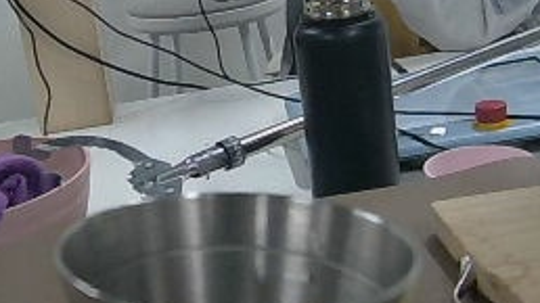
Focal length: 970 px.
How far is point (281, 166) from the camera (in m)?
0.932
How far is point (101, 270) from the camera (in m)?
0.149
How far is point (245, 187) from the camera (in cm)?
88.0
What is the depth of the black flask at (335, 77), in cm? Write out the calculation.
Real size ~ 6.7 cm
Edge pixels: (300, 81), (390, 71)
Size in the image = sqrt((390 - 300)**2 + (81 - 71)**2) = 91 px
Depth = focal length * real size / size in the image = 970 * 6.7 / 91 = 71.4 cm
